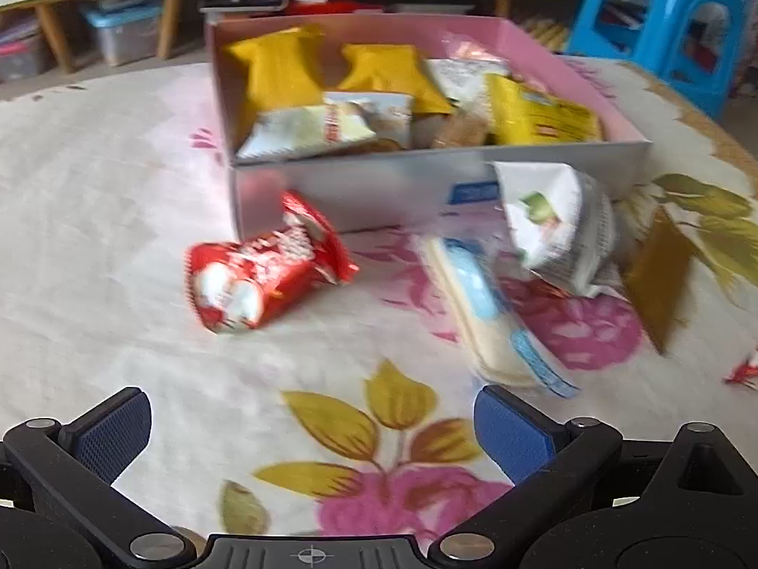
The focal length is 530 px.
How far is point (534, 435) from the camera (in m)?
0.100
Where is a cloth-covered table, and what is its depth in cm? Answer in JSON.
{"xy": [30, 227], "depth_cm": 26.6}
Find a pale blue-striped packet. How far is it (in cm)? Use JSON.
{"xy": [491, 323], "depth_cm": 20.5}
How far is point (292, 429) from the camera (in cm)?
19.7
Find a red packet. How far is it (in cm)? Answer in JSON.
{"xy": [263, 270], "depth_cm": 22.6}
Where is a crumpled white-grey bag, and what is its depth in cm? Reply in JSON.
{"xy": [555, 220], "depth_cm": 23.8}
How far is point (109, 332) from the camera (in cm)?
22.3
